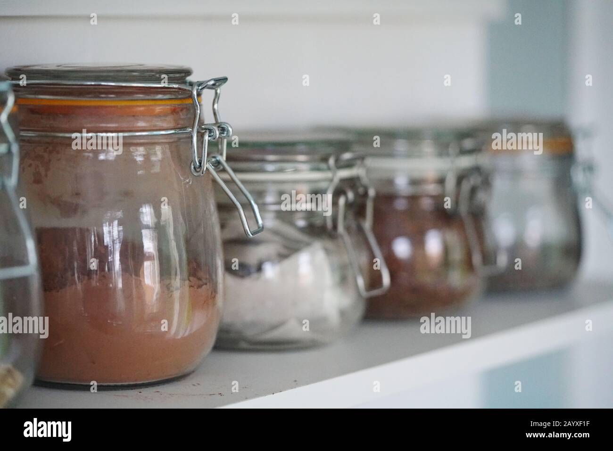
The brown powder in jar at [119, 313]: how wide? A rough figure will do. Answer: 4 inches
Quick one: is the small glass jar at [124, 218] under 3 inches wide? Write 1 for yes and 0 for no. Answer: 0
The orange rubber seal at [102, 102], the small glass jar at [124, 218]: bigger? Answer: the small glass jar
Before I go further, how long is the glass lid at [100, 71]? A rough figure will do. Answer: 4 inches
